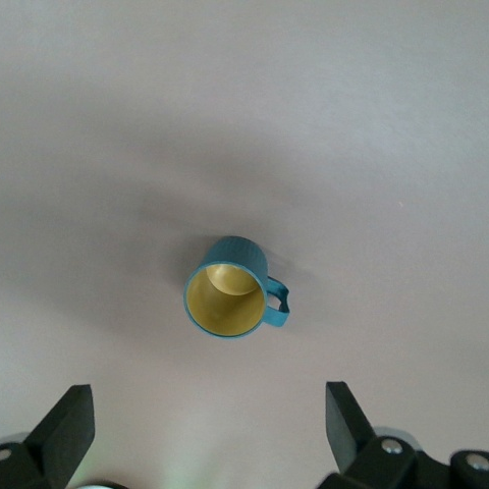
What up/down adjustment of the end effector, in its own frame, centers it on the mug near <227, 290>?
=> Move 2.8 centimetres down.
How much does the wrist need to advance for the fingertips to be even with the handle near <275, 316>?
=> Roughly 21.9 centimetres ahead of the tips.
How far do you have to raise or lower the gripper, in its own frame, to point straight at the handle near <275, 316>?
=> The gripper should go 3.4 centimetres down.
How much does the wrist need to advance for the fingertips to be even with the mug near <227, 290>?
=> Roughly 30.2 centimetres ahead of the tips.
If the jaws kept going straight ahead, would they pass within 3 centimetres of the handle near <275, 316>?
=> no
